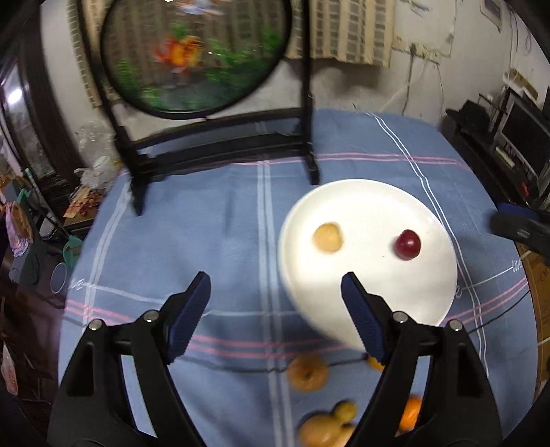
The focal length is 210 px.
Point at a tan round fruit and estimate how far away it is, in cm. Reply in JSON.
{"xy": [327, 236], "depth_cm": 26.3}
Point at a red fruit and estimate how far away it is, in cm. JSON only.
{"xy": [407, 244], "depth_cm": 24.2}
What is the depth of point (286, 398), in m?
0.171
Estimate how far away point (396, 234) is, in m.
0.282
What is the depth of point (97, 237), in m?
0.300
